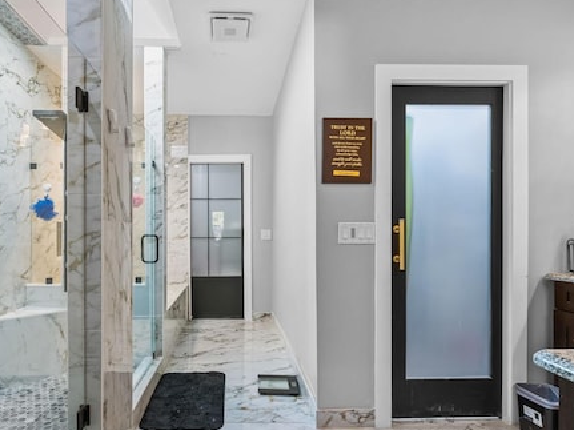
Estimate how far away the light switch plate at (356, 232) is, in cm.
231.6
